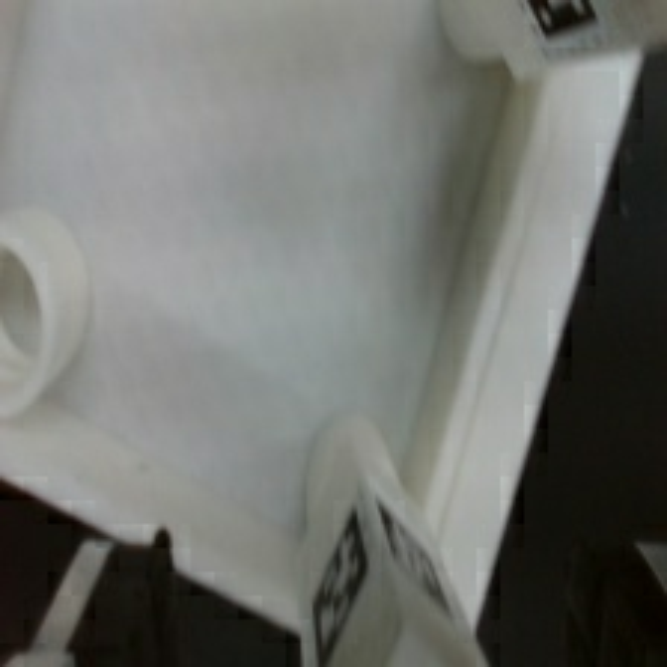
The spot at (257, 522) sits 175mm from the camera.
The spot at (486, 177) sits 169mm from the camera.
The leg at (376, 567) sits 108mm from the camera.
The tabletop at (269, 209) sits 165mm from the camera.
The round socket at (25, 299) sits 156mm from the camera.
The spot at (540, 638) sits 200mm from the camera.
